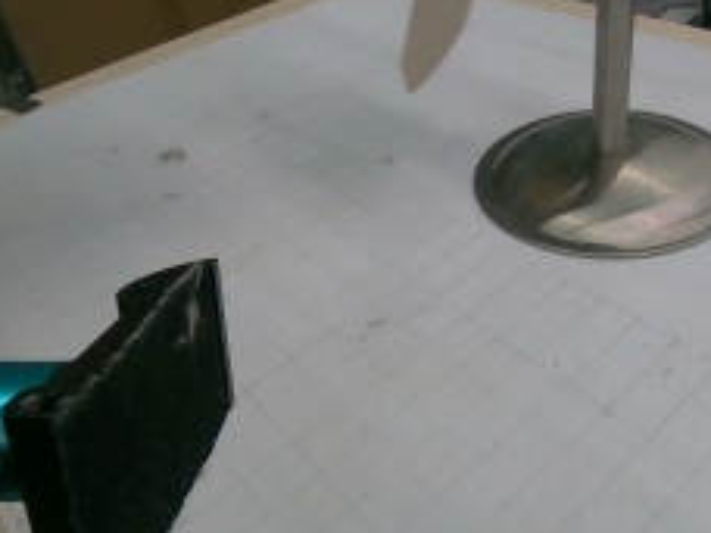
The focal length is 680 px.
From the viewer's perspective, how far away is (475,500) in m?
0.235

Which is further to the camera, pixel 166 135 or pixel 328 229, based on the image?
pixel 166 135

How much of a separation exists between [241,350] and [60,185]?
0.235 meters

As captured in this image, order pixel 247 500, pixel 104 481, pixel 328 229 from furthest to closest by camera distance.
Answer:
pixel 328 229 → pixel 247 500 → pixel 104 481

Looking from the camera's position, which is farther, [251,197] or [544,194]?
[251,197]

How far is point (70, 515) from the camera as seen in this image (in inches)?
2.55

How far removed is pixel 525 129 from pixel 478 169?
0.052 m

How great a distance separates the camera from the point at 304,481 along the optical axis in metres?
0.256

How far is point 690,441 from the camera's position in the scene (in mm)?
234

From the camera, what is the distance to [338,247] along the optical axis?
0.363 metres

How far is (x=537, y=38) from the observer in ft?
1.740

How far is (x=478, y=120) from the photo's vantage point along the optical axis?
44.3 cm

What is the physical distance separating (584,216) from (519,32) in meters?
0.265

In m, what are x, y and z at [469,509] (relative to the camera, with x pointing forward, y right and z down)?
(0.233, 0.040, 0.085)

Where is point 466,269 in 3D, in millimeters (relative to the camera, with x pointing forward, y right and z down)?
(330, 55, 2)

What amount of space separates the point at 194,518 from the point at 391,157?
0.248 metres

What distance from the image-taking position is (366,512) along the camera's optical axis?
24.1 centimetres

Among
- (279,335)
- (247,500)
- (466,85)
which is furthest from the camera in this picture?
(466,85)

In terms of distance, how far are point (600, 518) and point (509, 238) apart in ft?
0.517

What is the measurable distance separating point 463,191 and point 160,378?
0.319m

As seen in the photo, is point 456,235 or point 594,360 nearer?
point 594,360

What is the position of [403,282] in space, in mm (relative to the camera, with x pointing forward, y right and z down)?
(332, 25, 8)

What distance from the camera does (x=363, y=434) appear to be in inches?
10.51
